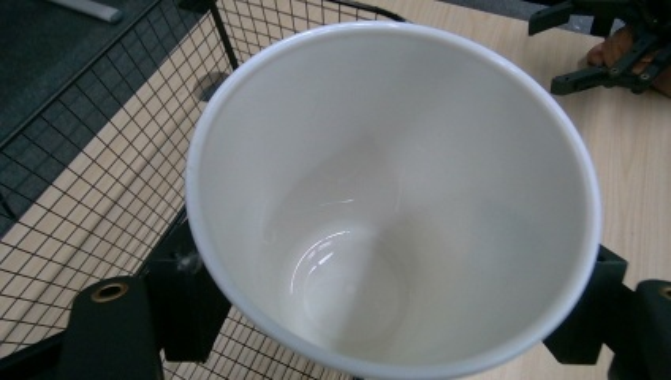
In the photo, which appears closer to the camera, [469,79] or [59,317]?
[469,79]

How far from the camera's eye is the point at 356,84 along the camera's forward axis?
0.239 feet

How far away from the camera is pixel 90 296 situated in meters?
0.061

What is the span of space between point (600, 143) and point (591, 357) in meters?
0.369

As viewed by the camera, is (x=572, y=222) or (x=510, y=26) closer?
(x=572, y=222)

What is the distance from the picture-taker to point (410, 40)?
65 mm

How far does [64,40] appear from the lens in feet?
4.556

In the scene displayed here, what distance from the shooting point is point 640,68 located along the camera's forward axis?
0.304 metres

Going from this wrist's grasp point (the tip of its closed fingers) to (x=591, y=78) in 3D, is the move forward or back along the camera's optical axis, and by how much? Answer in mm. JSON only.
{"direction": "forward", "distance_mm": 203}

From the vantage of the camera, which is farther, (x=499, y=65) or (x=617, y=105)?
(x=617, y=105)

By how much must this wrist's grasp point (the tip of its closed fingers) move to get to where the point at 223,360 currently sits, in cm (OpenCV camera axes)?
(-9.7, 12.5, 15.3)

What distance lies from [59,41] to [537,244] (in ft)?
6.116

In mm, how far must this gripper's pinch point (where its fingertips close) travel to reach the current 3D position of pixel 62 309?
296

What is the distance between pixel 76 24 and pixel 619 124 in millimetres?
1868

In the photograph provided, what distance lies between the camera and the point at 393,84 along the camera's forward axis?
0.073m

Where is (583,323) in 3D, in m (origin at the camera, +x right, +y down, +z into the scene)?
(0.050, 0.027, 0.069)

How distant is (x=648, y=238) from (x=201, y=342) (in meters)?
0.387

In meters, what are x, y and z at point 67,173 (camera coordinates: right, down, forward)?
(-0.275, -0.017, 0.349)

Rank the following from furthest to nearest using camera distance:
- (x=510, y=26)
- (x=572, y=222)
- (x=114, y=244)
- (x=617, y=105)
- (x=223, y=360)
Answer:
(x=510, y=26), (x=617, y=105), (x=114, y=244), (x=223, y=360), (x=572, y=222)

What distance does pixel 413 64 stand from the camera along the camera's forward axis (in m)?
0.068

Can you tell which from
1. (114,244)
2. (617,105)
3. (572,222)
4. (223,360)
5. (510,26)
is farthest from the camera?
(510,26)

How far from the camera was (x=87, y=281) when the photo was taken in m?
0.297

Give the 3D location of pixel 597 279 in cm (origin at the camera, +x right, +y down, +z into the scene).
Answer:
(5.2, 1.8, 6.7)

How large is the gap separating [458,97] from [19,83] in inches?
68.97

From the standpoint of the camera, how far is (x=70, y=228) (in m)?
0.321

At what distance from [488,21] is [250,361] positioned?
0.479 m

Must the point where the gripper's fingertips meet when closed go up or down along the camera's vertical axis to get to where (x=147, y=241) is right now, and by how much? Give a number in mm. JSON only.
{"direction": "down", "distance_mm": 40}
